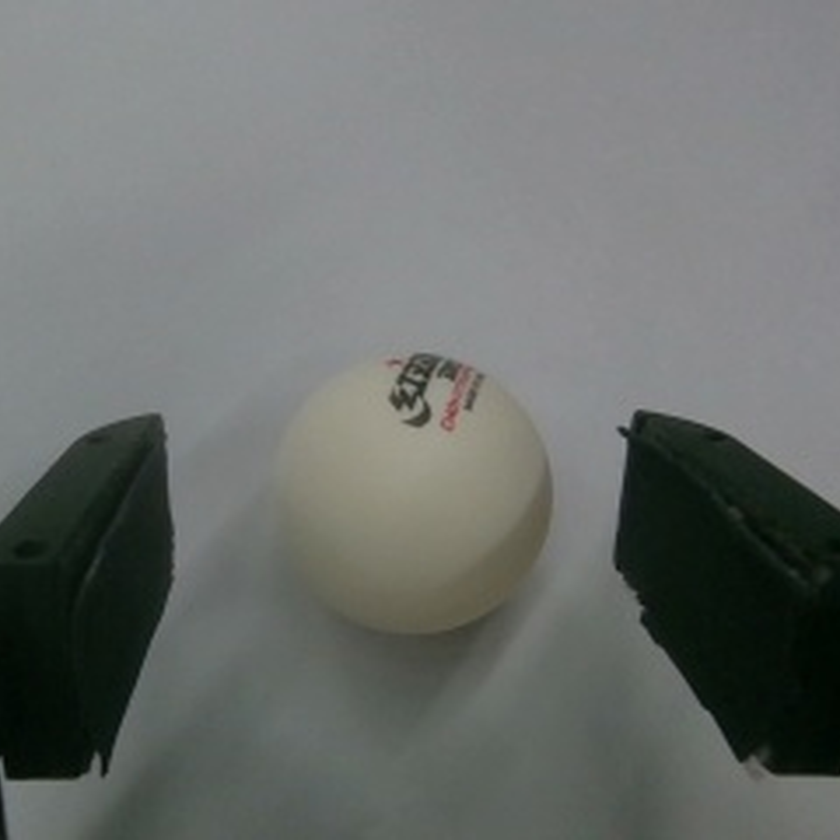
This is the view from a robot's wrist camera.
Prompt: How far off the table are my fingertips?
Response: 1.9 cm

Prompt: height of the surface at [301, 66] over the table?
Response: 0.0 cm

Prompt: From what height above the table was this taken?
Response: 11.7 cm

